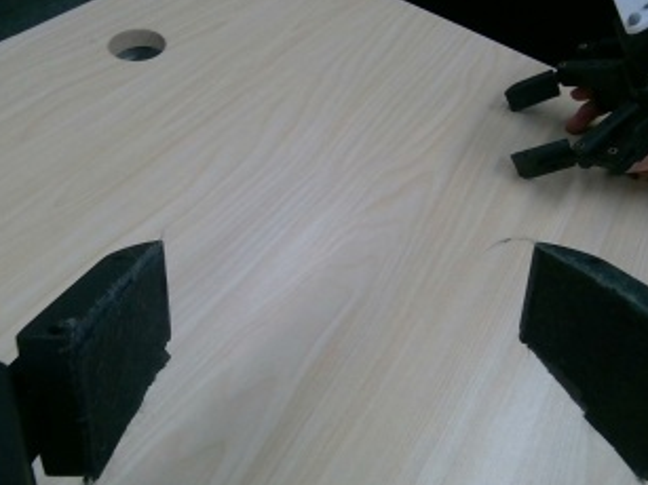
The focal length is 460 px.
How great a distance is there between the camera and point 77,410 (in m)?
0.062

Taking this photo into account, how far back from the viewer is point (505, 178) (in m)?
0.364

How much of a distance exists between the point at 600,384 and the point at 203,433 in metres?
0.201

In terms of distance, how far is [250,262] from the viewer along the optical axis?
0.290 m

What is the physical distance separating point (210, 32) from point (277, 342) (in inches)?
12.22

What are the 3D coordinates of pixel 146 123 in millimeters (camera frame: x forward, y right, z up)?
(347, -137, 92)

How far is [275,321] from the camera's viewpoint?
0.270m

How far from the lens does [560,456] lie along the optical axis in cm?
25.0

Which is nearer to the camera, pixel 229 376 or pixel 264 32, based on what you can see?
pixel 229 376

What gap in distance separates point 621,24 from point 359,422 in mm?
300

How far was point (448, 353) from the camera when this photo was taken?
275mm

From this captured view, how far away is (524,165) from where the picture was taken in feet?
1.155

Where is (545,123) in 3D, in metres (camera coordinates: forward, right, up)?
(0.411, 0.196, 0.106)

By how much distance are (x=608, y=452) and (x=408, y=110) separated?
28.0 centimetres

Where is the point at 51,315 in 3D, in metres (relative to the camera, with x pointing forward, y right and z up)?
(0.064, -0.039, -0.010)

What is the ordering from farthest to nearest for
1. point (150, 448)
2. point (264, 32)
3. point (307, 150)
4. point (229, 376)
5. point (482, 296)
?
point (264, 32), point (307, 150), point (482, 296), point (229, 376), point (150, 448)

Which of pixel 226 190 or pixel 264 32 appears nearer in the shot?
pixel 226 190

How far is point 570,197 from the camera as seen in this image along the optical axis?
36.3 cm

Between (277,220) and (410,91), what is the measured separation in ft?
0.622

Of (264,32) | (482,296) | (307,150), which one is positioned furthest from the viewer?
(264,32)

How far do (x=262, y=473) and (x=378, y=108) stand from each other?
0.963 feet

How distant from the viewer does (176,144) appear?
338 mm

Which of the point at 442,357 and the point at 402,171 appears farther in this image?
the point at 402,171
